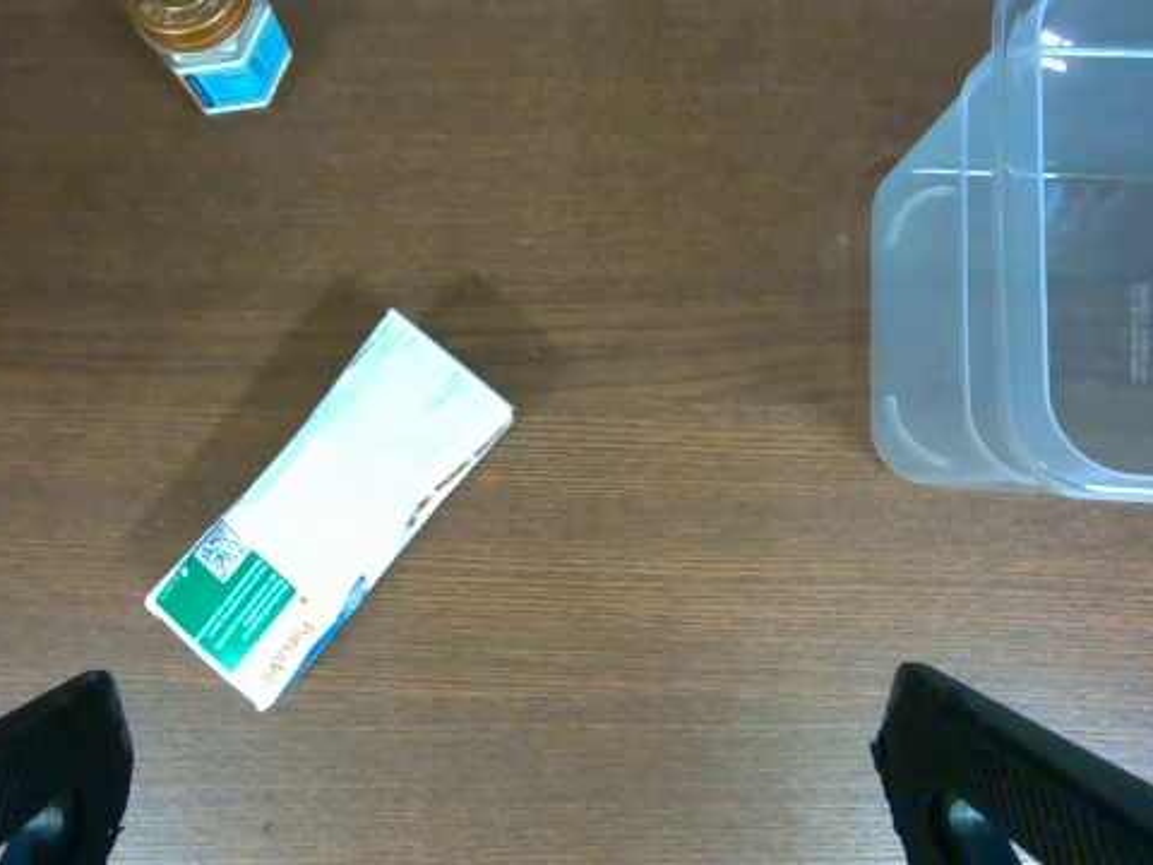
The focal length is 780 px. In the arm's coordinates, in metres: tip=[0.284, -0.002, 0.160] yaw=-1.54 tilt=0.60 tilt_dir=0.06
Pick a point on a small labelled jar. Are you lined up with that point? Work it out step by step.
Small labelled jar: pixel (217, 37)
Spot straight below the gripper: (518, 607)
Gap right in the image ≈ -0.096 m
Gap up in the image ≈ 0.182 m
Image right, in the arm's axes = (cos(yaw), sin(yaw)) = (cos(-1.54), sin(-1.54)) = (0.031, -1.000)
Image up, in the arm's axes = (-sin(yaw), cos(yaw)) = (1.000, 0.031)
Move = gap right × image right + gap up × image up = -0.096 × (0.031, -1.000) + 0.182 × (1.000, 0.031) = (0.179, 0.102) m
Target = tip + move = (0.284, -0.002) + (0.179, 0.102) = (0.463, 0.100) m
Distance to move = √(0.179² + 0.102²) = 0.206 m
Lined up (within 0.02 m)? 0.206 ≥ 0.02, so no
